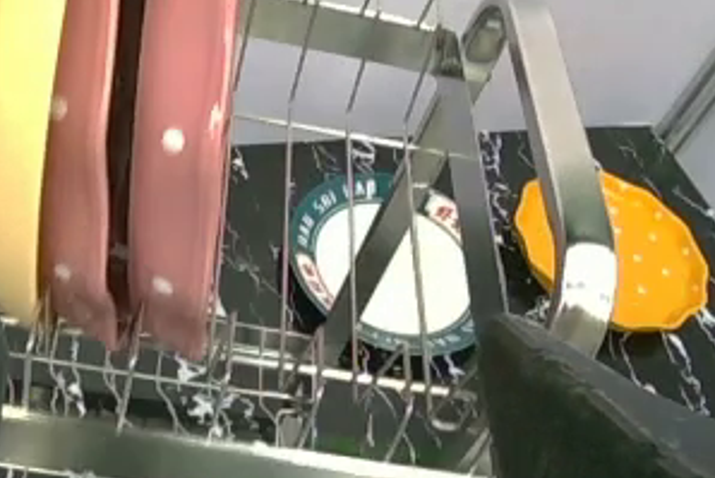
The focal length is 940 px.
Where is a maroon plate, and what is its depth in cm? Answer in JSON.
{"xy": [181, 133], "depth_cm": 25.6}
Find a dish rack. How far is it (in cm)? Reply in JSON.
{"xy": [171, 476], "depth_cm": 30.2}
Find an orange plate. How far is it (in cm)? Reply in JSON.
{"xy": [661, 267], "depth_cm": 91.0}
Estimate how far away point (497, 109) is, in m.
0.99
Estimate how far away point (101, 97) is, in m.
0.25
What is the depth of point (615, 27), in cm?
93.5
